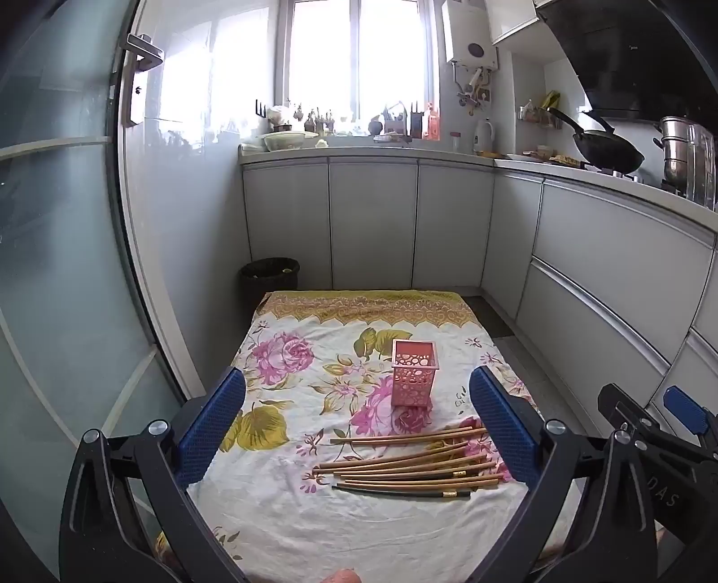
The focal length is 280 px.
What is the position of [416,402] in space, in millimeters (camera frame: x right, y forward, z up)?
(103, 468, -198)

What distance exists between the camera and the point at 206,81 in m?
0.62

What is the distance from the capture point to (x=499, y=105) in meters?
1.33

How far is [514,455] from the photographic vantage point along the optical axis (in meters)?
0.07

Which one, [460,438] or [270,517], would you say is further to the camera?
[460,438]

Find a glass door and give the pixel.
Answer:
[67, 269]

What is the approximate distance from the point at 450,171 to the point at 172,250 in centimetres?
117.4

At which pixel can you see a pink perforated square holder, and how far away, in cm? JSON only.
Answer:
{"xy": [414, 372], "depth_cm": 43.5}

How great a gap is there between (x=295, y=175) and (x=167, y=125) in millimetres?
687

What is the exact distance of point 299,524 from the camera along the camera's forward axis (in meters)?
0.27

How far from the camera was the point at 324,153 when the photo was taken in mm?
1095

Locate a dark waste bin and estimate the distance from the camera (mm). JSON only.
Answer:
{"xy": [269, 278], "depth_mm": 1026}

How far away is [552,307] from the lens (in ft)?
2.78

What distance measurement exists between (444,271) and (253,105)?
1360 mm

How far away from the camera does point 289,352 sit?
60.4 centimetres

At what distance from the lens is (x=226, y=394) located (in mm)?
93

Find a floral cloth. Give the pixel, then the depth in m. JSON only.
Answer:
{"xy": [287, 516], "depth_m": 0.275}

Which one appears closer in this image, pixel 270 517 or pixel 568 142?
pixel 270 517

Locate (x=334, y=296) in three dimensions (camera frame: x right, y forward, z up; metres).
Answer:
(-0.076, 0.832, -0.008)

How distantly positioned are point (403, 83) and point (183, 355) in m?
1.98
